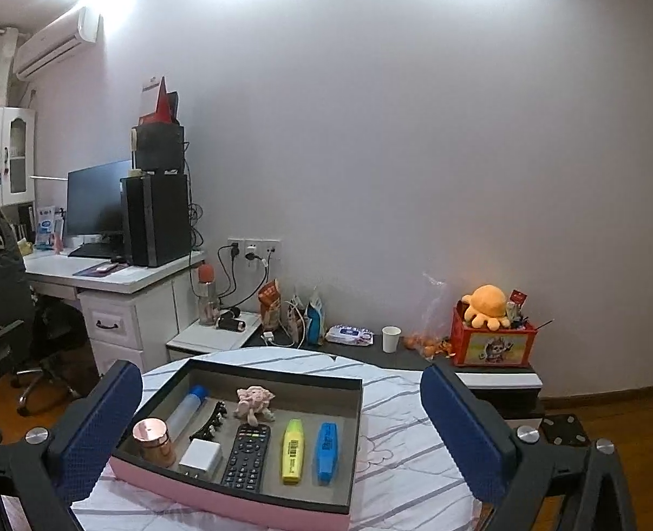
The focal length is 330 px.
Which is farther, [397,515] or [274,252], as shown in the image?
[274,252]

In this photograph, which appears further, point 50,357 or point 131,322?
point 50,357

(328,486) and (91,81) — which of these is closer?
(328,486)

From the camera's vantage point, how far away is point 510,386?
1015mm

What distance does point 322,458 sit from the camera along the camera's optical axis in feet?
1.156

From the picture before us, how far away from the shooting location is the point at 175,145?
48.92 inches

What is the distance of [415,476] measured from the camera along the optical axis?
0.340 metres

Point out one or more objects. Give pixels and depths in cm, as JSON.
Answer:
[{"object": "tray", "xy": [230, 498], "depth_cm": 25.9}]

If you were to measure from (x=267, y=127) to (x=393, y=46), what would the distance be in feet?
2.146

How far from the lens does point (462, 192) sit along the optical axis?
1.248 metres

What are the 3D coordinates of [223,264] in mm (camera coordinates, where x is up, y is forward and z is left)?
(4, 1473, 466)

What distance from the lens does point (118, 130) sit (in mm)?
1432

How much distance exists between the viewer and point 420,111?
120.8 centimetres

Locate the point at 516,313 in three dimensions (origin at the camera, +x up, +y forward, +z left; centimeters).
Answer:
(-19.3, 121.5, -79.6)

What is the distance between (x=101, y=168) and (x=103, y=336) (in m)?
0.851

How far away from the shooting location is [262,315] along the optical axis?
4.564 feet

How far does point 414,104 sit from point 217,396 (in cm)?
124.1

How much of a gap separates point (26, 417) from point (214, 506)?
1.625 metres
